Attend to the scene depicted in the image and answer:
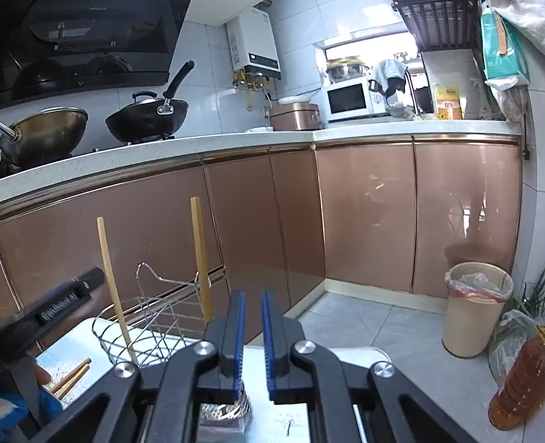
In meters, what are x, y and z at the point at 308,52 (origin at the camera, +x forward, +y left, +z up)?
(1.464, -0.264, 1.139)

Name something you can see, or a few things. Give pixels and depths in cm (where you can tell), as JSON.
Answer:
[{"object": "bin", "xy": [474, 307]}, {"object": "white counter", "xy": [215, 143], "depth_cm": 69.1}, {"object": "oil bottle", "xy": [527, 379]}]

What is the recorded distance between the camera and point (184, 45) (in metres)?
1.138

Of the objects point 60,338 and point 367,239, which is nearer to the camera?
point 60,338

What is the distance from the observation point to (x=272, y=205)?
91.3 cm

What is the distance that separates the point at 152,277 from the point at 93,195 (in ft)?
0.813

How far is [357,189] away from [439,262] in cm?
46.0

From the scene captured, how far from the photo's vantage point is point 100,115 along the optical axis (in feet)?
2.845

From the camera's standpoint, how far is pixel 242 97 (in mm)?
1496

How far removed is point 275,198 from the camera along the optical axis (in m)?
0.924

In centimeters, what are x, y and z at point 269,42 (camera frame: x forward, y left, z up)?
(143.2, -0.3, 119.3)

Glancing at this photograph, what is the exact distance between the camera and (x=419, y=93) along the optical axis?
1210 mm

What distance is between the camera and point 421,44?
0.947 metres

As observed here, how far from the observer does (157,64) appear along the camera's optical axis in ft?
3.104

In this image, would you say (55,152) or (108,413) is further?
(55,152)

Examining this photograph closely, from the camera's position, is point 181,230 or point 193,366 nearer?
point 193,366

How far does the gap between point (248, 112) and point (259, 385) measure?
1.567 m

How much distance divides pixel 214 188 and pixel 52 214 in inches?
17.37
